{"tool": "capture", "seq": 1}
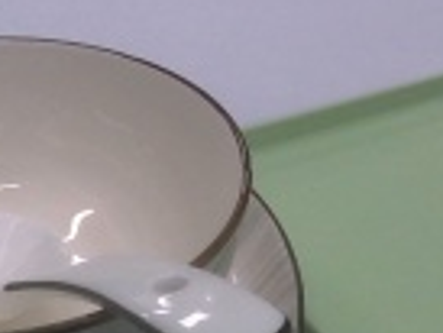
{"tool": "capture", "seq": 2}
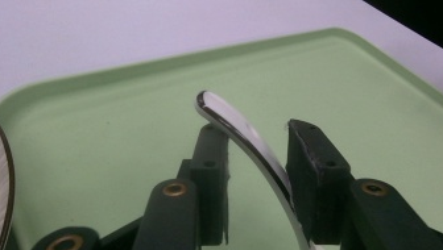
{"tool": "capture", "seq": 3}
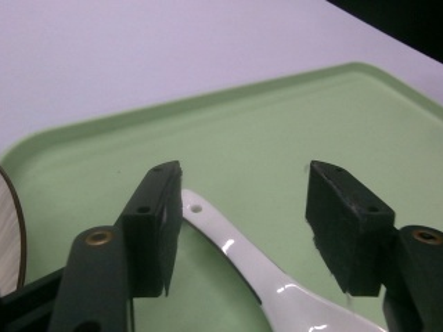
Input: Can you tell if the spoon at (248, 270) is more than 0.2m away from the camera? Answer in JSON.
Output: {"estimate": false}
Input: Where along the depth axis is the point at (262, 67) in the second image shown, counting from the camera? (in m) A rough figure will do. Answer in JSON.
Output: {"estimate_m": 0.26}
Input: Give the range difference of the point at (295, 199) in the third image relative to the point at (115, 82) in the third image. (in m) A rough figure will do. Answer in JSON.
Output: {"estimate_m": -0.04}
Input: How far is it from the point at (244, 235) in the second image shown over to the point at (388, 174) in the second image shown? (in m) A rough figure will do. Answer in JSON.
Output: {"estimate_m": 0.13}
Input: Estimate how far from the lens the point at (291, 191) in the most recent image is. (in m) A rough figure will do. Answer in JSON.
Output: {"estimate_m": 0.18}
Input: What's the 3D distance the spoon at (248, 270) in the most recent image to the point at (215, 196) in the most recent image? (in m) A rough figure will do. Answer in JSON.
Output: {"estimate_m": 0.06}
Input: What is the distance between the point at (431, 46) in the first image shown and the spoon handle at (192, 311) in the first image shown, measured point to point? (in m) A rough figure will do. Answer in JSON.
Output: {"estimate_m": 0.34}
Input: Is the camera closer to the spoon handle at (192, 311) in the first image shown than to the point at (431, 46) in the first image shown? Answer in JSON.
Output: {"estimate": true}
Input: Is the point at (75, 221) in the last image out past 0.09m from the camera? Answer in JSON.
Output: {"estimate": true}
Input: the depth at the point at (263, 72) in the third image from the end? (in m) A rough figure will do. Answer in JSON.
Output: {"estimate_m": 0.36}
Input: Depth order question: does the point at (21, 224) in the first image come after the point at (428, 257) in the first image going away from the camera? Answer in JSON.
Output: {"estimate": false}
